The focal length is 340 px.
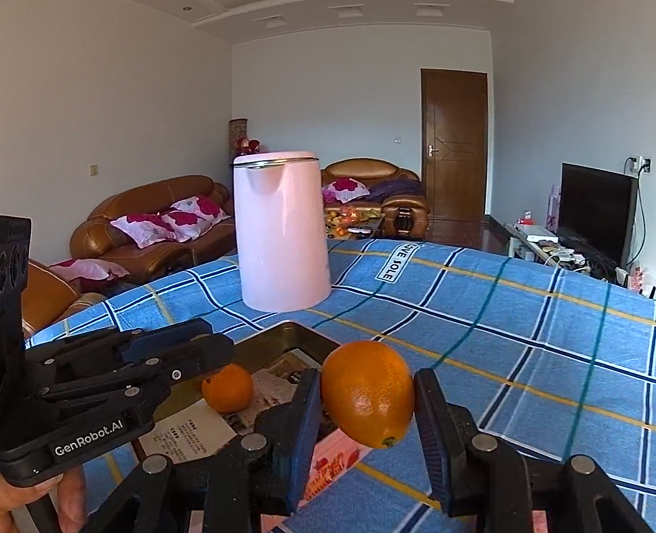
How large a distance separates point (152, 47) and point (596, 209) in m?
4.076

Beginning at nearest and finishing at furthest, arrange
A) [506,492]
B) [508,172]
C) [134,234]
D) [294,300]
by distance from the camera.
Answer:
1. [506,492]
2. [294,300]
3. [134,234]
4. [508,172]

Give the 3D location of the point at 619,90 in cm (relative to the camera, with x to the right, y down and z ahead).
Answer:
(152.8, -102.5, 111.5)

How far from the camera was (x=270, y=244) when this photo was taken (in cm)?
44.2

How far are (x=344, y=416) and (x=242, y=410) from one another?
0.681ft

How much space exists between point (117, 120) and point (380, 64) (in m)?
3.150

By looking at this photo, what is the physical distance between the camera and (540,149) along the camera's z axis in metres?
2.390

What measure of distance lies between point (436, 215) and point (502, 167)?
3.728 feet

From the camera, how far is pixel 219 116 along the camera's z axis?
401.8cm

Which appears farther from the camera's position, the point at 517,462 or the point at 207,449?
the point at 207,449

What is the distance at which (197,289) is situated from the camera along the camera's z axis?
504 mm

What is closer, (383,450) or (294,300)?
(383,450)

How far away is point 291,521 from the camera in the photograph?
0.173 meters

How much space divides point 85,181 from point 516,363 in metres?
3.097

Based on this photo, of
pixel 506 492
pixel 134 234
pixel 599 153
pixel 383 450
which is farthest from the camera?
pixel 134 234

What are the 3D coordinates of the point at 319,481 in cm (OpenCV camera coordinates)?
(-0.9, 14.2, 19.0)

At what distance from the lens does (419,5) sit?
2.910 m

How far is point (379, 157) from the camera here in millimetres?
4167

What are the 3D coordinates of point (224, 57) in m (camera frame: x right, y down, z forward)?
(-1.514, -2.904, 3.873)

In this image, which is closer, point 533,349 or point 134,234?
point 533,349

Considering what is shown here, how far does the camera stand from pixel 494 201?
3925 mm

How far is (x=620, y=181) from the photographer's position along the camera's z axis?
1.077 meters

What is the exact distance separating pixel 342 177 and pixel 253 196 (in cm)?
350.7
